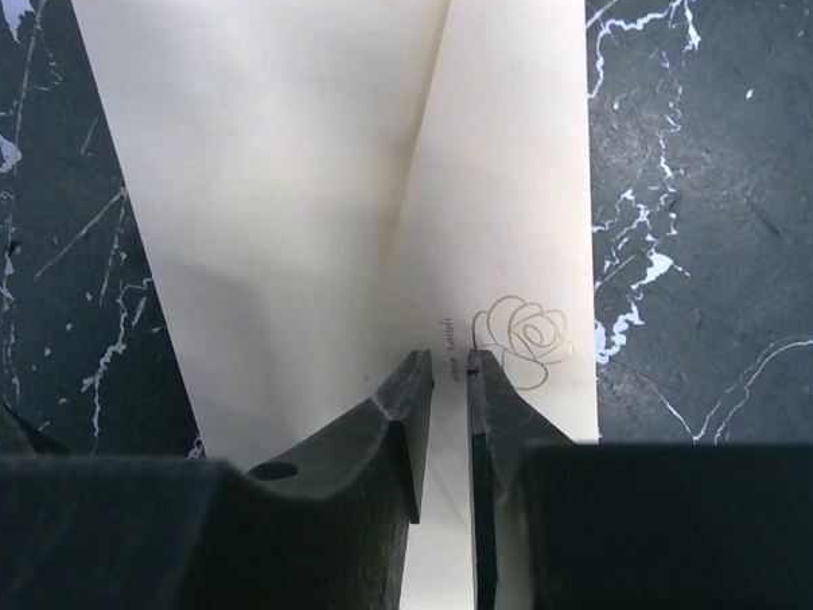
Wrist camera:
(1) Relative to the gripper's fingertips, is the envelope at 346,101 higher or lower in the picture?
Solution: Higher.
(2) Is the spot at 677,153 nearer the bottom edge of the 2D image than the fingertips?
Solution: No.
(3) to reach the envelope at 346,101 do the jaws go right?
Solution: No.
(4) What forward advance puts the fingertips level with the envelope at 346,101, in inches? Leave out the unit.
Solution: 1.5
